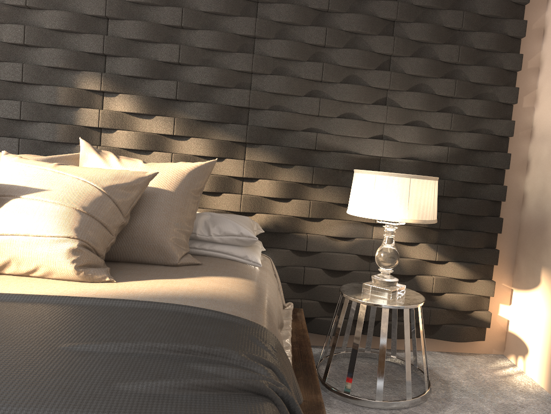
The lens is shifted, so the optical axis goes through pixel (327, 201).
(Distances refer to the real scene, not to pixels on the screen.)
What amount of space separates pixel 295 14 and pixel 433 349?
2204 mm

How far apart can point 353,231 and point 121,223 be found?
4.51ft

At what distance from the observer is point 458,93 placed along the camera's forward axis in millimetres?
2824

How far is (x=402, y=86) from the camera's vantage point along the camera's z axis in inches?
110

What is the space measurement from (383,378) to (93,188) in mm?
1514

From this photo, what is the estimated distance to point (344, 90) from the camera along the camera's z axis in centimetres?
275

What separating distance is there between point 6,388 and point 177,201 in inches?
48.2

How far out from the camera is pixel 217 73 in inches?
104

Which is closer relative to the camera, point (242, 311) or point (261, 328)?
point (261, 328)

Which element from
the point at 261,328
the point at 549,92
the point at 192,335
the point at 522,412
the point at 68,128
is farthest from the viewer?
the point at 549,92

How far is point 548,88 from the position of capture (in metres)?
2.84

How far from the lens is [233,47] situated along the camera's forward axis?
266 centimetres

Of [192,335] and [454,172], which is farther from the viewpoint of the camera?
[454,172]

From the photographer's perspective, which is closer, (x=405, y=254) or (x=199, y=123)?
(x=199, y=123)

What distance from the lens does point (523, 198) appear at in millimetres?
3009

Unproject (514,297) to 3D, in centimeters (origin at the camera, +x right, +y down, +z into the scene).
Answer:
(119, 61, 302)

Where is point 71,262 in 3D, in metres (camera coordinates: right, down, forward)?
(-0.87, 0.20, 1.60)

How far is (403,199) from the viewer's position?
222 cm

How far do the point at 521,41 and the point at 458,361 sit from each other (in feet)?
6.53

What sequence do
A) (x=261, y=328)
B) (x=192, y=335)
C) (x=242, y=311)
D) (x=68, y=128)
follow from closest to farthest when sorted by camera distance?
(x=192, y=335), (x=261, y=328), (x=242, y=311), (x=68, y=128)

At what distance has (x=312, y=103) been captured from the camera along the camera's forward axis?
8.95ft

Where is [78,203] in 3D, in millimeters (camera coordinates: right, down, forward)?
(-897, 4, 1703)

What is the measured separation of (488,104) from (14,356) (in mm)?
2623
